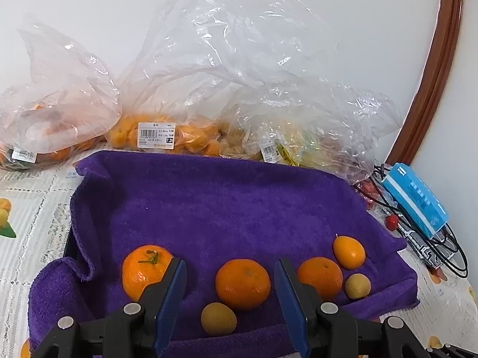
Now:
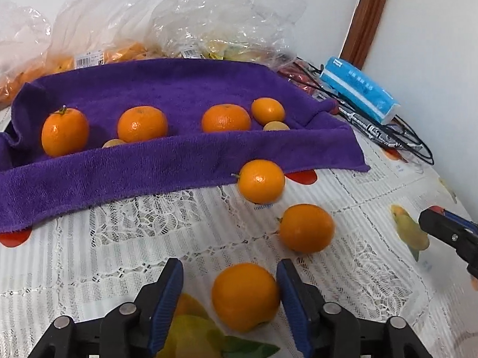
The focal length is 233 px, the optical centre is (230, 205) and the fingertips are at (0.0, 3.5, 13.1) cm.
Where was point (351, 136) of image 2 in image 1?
[415, 284]
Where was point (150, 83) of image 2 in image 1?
[229, 188]
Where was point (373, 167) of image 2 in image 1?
[421, 299]
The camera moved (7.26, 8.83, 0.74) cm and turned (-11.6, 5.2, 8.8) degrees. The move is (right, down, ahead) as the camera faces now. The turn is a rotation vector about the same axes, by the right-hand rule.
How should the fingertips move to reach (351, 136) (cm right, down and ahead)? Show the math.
Match in image 1: (415, 284)
Lens distortion: too large to triangulate
Depth by eye ≈ 21.3 cm
Right of the camera ≈ 12.8 cm
Down from the camera ≈ -7.3 cm
From the fingertips = (right, down, depth) − fingertips = (12.8, -7.3, 21.3) − (0.0, 3.5, 13.1) = (12.8, -10.8, 8.2) cm
Between the fingers? no
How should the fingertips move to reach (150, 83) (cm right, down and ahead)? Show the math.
Match in image 1: (229, 188)
Lens distortion: too large to triangulate
Depth by eye ≈ 26.9 cm
Right of the camera ≈ -10.8 cm
Down from the camera ≈ -16.4 cm
From the fingertips = (right, down, depth) − fingertips = (-10.8, -16.4, 26.9) − (0.0, 3.5, 13.1) = (-10.8, -19.9, 13.8) cm
Between the fingers? no
